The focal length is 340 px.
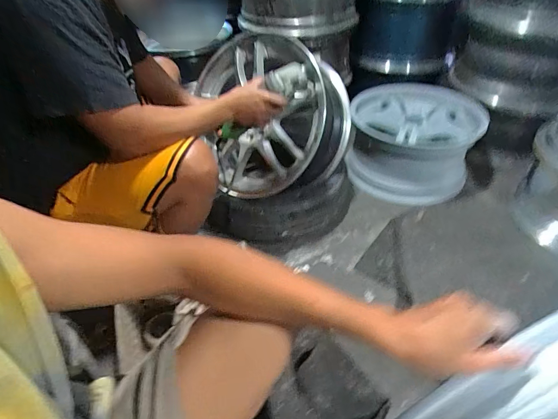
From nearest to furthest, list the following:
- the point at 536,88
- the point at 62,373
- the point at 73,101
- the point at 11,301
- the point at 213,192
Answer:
the point at 11,301 → the point at 62,373 → the point at 73,101 → the point at 213,192 → the point at 536,88

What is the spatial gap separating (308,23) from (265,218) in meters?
0.81

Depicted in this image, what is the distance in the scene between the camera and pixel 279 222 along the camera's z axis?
3.329 feet

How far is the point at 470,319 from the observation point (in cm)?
33.2

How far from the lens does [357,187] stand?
4.196ft

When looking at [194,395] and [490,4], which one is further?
[490,4]

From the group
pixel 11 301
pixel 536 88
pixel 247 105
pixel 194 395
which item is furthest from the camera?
pixel 536 88

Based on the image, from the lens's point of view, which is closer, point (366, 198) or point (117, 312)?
point (117, 312)

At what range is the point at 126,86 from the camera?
597mm

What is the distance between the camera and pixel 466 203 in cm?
120.9

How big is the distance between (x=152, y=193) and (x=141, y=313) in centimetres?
34.0

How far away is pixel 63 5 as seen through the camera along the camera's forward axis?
505 mm

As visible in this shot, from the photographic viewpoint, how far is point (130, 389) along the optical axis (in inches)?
15.78

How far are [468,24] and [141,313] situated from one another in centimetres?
160.3

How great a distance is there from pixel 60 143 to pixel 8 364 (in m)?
0.55

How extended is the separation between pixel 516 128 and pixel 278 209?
1.05 m

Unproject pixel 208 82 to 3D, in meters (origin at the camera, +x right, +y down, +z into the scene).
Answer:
(-0.278, -0.500, 1.340)

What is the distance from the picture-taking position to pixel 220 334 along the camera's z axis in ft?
1.34

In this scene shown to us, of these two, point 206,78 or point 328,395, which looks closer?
point 328,395

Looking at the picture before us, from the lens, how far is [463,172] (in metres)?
1.15

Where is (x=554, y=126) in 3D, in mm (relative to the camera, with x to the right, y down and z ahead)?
(853, -257, 1049)

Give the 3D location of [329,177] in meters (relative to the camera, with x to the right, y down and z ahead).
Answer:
(0.161, -0.101, 1.074)

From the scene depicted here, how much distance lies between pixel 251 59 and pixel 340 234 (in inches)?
24.68
